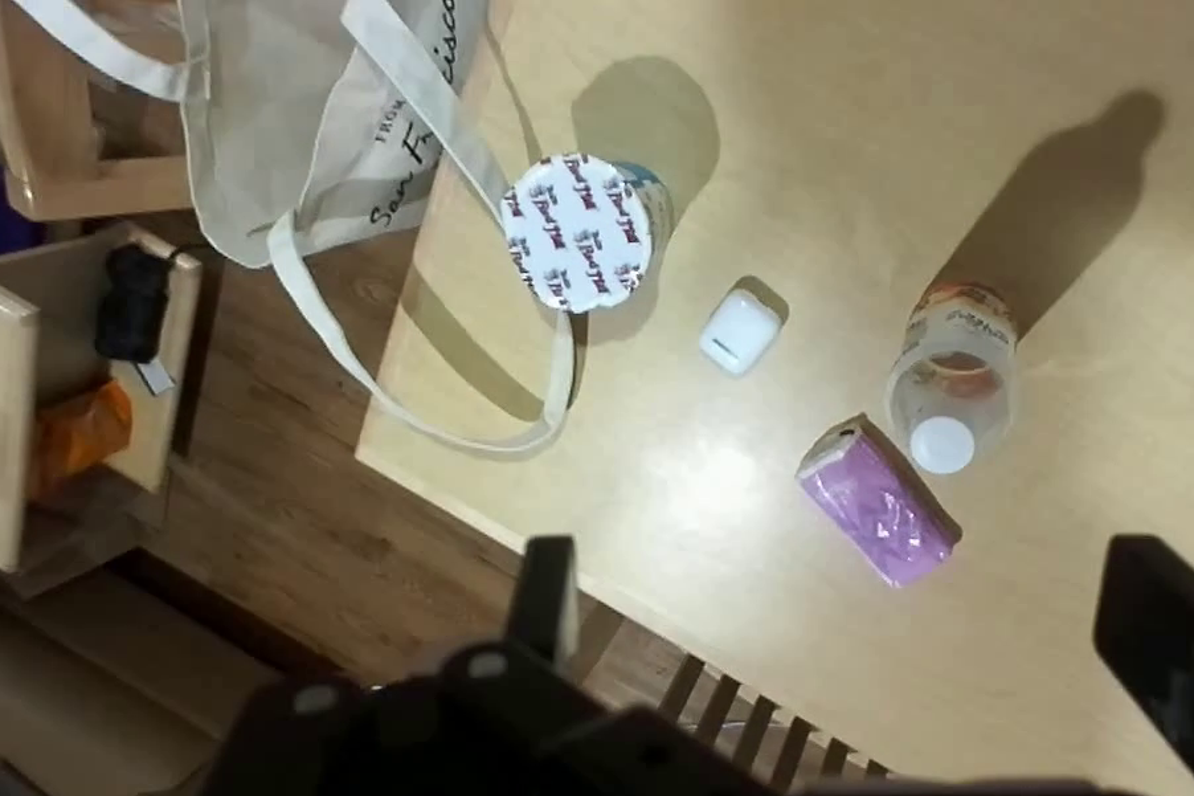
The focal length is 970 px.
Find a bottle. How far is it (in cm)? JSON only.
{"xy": [953, 372], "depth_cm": 47.7}
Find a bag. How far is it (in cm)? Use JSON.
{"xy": [342, 150], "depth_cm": 69.2}
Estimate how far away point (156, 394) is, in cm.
165.5
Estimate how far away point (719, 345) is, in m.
0.668
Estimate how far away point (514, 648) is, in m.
0.119
